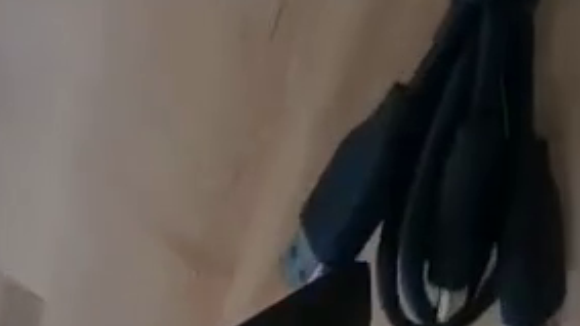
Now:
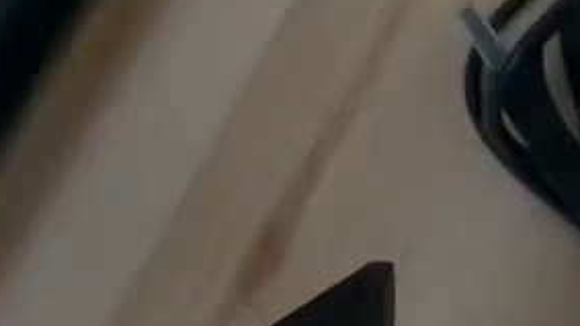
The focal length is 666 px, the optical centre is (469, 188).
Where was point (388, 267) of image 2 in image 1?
on the gripper
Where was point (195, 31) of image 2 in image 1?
out of view
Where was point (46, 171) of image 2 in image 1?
out of view
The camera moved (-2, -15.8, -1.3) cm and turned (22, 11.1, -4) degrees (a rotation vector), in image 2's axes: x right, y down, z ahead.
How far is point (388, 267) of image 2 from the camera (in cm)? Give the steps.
Same point in image 1: it moves with the camera, so can't triangulate
Estimated depth ≈ 10.5 cm
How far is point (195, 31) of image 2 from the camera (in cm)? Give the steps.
Same point in image 1: out of view, so can't triangulate
Estimated depth ≈ 14.3 cm
